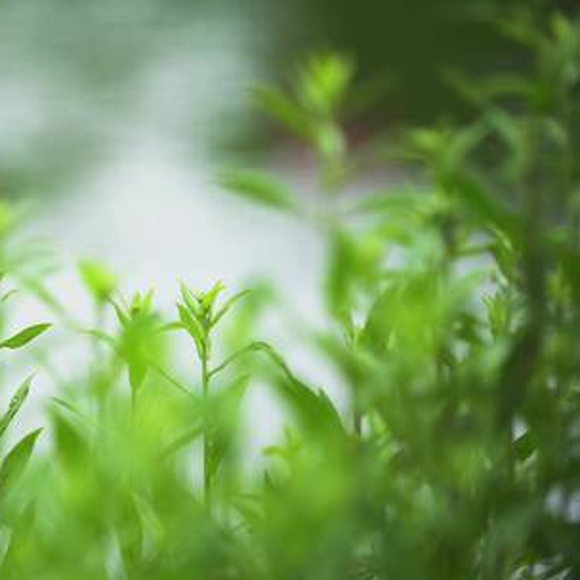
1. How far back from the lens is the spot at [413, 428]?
approximately 793 mm
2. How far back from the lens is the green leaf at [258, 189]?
approximately 842 mm
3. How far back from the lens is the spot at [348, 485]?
approximately 758 mm
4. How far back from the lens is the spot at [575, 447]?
approximately 843 mm
